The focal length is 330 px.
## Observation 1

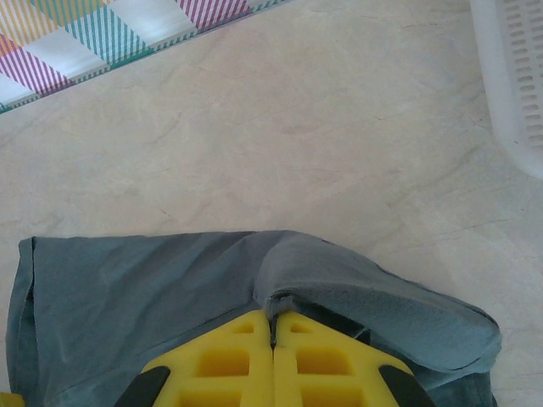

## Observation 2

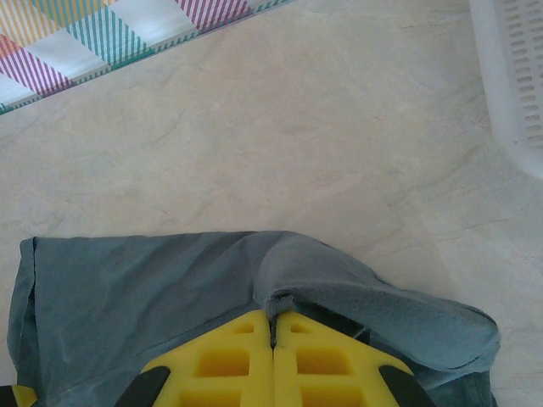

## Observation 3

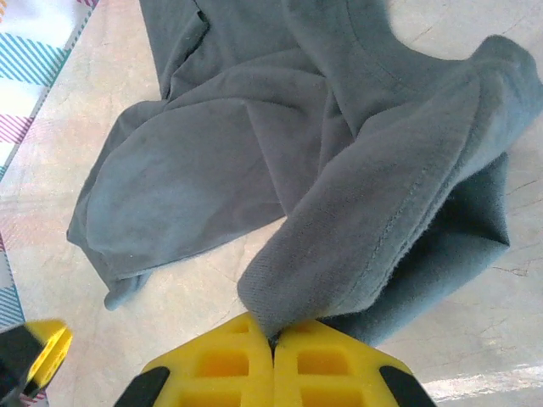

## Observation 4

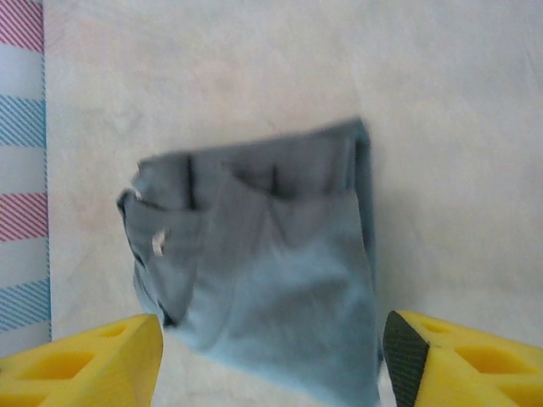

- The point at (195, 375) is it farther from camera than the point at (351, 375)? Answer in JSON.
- {"value": true}
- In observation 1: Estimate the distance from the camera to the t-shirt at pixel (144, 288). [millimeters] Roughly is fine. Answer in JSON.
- {"value_mm": 385}
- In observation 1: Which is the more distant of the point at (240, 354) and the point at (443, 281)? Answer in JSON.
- {"value": "point at (443, 281)"}
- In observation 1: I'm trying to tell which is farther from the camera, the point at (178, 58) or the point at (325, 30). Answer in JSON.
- {"value": "point at (178, 58)"}
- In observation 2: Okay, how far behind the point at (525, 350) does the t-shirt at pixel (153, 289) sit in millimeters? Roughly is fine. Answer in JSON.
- {"value_mm": 127}
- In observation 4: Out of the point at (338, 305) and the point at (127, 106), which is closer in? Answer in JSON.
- {"value": "point at (338, 305)"}
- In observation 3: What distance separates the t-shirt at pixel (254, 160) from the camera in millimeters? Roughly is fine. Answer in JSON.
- {"value_mm": 296}
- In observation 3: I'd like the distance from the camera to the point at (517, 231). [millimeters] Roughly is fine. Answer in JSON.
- {"value_mm": 202}
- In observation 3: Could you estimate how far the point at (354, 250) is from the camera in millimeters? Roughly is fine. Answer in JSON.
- {"value_mm": 88}
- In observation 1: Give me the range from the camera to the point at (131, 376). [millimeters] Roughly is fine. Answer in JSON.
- {"value_mm": 361}
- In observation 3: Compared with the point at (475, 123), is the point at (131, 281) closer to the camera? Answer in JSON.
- {"value": false}
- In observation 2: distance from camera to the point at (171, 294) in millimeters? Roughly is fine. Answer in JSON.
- {"value_mm": 371}
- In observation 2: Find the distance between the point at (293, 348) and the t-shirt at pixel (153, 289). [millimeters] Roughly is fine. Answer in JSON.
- {"value_mm": 345}
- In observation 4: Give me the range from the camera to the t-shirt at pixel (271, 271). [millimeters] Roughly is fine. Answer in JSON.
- {"value_mm": 175}
